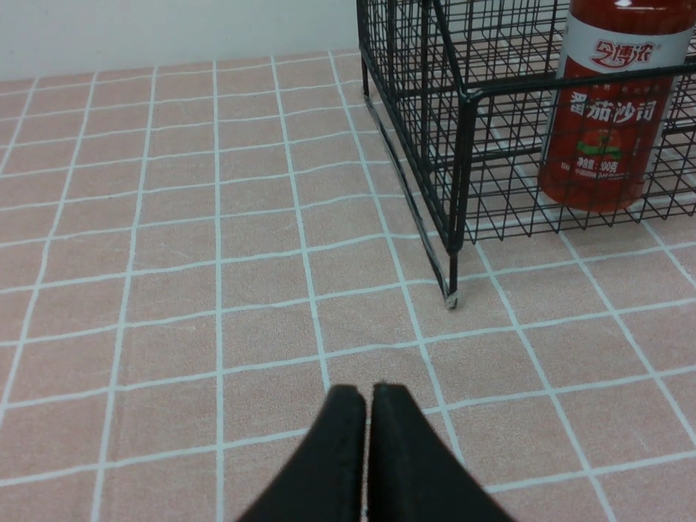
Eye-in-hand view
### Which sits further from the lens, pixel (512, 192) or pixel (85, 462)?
pixel (512, 192)

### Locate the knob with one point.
not in view

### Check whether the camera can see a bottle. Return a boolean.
true

